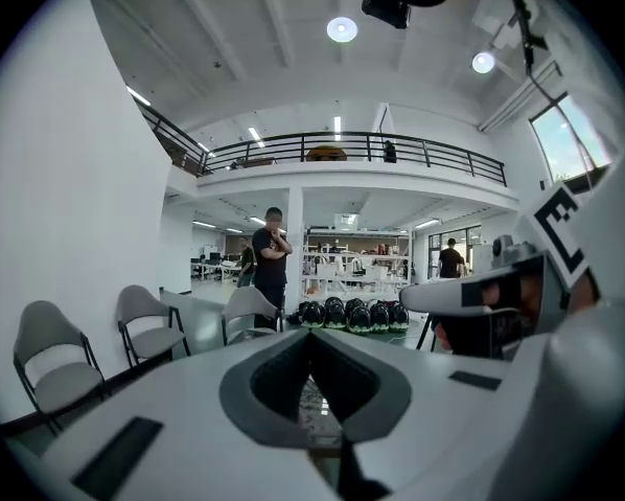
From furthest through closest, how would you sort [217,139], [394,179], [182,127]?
[217,139] → [182,127] → [394,179]

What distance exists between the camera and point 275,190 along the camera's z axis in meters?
2.978

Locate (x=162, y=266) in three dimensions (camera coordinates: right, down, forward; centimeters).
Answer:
(-365.1, 39.1, 293.1)

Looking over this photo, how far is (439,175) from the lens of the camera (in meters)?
2.515

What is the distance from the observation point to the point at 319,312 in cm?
218.1

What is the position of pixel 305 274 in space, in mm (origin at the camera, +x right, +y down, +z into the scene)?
(-118, 425, 2746)

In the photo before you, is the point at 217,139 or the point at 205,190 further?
the point at 217,139

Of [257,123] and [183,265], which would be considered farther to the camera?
[257,123]

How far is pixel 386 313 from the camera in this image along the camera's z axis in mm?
2207

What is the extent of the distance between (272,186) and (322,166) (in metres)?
1.007

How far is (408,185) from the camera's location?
8.424 ft

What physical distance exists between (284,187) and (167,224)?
307.5cm

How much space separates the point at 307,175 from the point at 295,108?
3.211m

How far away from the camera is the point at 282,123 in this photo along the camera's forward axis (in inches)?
175.82

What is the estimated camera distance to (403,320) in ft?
7.172

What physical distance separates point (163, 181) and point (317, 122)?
16.969 feet

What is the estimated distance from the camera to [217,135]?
4464 millimetres

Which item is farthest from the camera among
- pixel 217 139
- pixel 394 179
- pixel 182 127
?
pixel 217 139

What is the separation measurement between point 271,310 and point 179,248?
149.99 inches

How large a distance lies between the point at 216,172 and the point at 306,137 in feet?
7.254

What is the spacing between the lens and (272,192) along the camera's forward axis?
10.217ft

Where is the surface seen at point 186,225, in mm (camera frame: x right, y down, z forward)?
(-3466, -696, 3599)

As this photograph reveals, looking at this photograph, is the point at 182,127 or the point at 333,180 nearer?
the point at 333,180
